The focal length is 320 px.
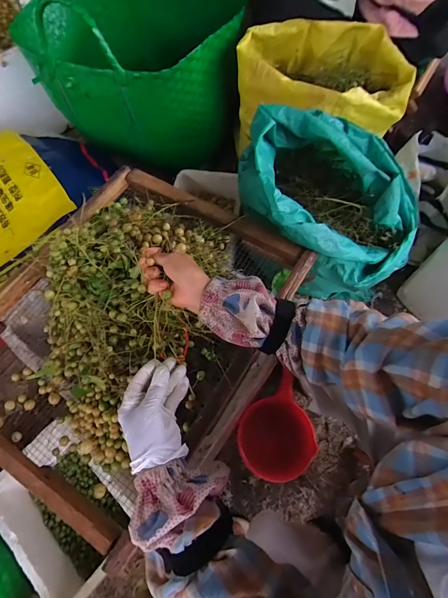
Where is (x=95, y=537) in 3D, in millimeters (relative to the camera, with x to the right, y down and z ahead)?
(-172, 318, 426)

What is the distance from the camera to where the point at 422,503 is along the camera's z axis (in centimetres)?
24.7

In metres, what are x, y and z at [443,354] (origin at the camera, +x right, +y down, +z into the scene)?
(0.183, 0.046, 0.266)

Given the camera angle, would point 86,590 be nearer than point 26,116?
Yes

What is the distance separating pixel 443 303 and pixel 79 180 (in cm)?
96.3

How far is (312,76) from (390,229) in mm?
445

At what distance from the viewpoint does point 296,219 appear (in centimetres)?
54.5

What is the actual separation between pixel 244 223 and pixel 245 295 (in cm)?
29.1

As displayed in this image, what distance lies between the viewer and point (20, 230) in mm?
796

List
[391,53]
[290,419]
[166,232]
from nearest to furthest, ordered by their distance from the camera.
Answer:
[166,232] < [290,419] < [391,53]

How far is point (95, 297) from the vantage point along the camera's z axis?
513 millimetres

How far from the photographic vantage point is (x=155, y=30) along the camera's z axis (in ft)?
3.488

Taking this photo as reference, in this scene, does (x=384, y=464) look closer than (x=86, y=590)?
Yes

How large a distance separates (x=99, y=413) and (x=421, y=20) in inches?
44.60

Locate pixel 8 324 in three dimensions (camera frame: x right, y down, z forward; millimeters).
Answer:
(-420, 50, 621)

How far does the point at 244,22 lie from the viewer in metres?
0.812

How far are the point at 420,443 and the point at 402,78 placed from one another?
2.797ft

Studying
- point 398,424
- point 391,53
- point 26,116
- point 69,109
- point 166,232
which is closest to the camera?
point 398,424

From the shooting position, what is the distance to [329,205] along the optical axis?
0.703 metres

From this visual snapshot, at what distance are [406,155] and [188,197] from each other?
663mm

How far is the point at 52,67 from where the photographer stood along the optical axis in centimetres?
81.1

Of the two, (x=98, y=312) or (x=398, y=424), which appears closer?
(x=398, y=424)

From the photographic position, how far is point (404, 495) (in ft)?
0.859
